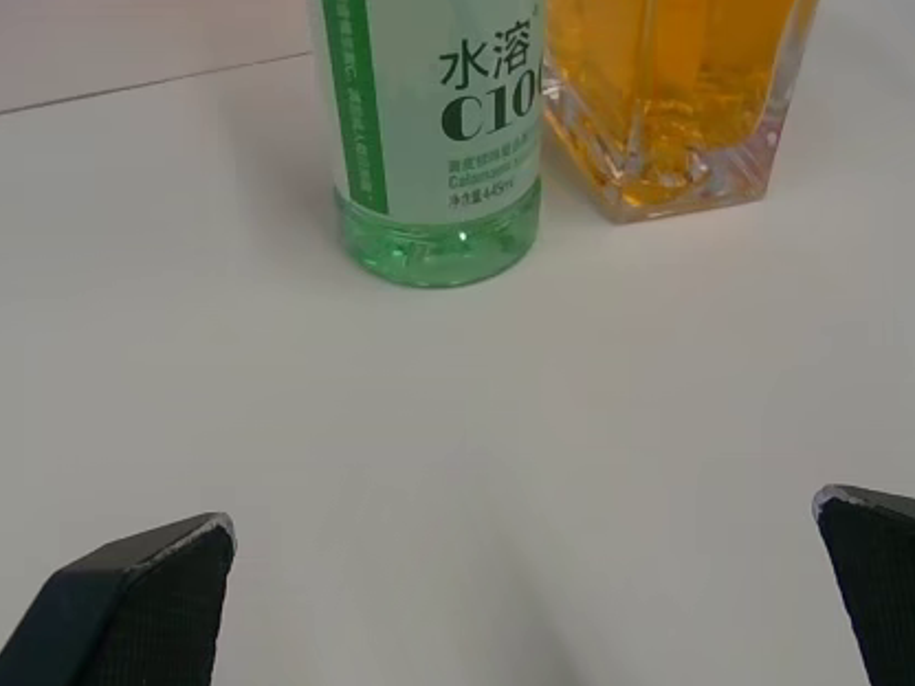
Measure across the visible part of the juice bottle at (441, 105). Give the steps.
True size ≈ 5.3 cm
Endpoints: (331, 105), (539, 105)
Size in the image = 539 − 331 = 208 px
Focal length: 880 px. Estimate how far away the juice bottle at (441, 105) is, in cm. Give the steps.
Distance = focal length × true size ÷ size in the image = 880 × 5.3 ÷ 208 = 22.4 cm
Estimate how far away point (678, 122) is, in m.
0.246
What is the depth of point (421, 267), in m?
0.243
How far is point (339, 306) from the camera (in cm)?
25.0
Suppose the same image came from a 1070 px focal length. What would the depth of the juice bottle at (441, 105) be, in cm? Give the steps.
Distance = focal length × true size ÷ size in the image = 1070 × 5.3 ÷ 208 = 27.3 cm
